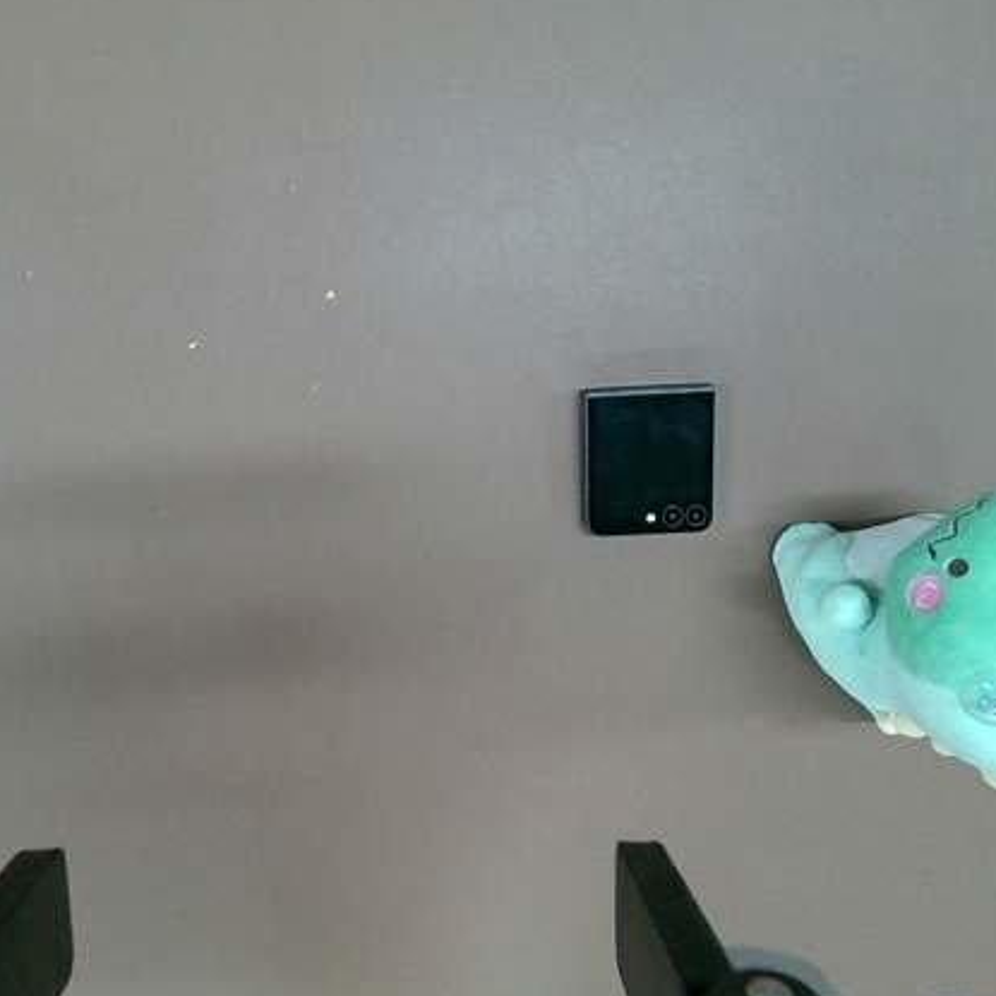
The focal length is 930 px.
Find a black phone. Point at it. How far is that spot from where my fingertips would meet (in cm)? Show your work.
Where the fingertips would meet: pixel (343, 862), depth: about 16.4 cm
Black phone: pixel (646, 430), depth: about 51.9 cm
Ahead = object depth - fingertip depth = 51.9 - 16.4 = 35.5 cm
Right of the fingertips: about 14.6 cm
Down from the fingertips: about -11.2 cm
Distance = sqrt(ahead^2 + right^2 + down^2) = sqrt(35.5^2 + 14.6^2 + (-11.2)^2) = 40.0 cm
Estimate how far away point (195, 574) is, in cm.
55.0
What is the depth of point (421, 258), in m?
0.512
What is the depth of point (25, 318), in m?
0.521
